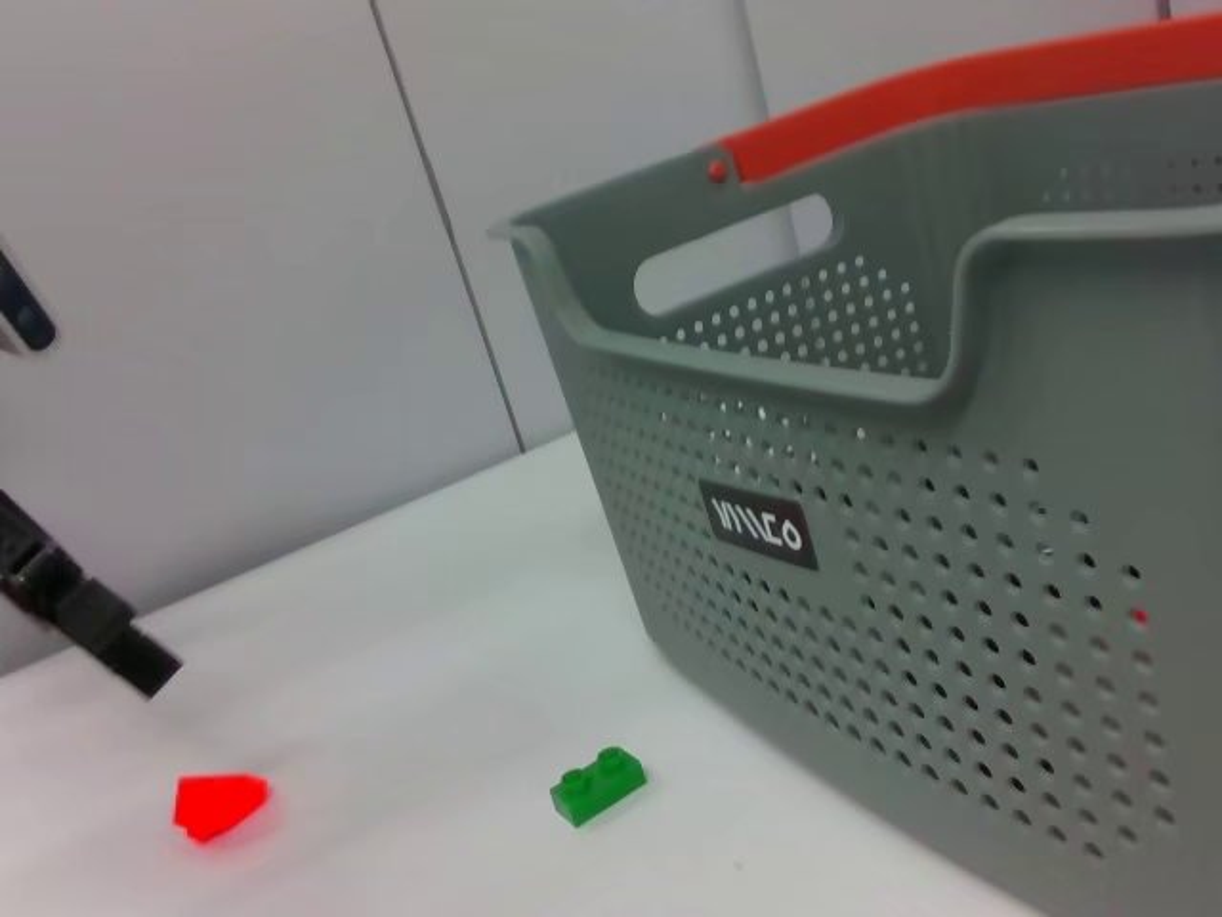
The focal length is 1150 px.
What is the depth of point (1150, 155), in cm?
46.3
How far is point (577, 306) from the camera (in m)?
0.405
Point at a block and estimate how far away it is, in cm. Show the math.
Pixel: (587, 791)
Endpoints: (556, 809), (636, 760)
Span in pixels = sqrt((636 - 556)^2 + (809 - 760)^2) = 94 px
Actual span ≈ 3.4 cm
Distance = focal length * actual span / span in pixels = 1150 * 3.4 / 94 = 41.6 cm
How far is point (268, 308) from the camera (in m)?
0.739
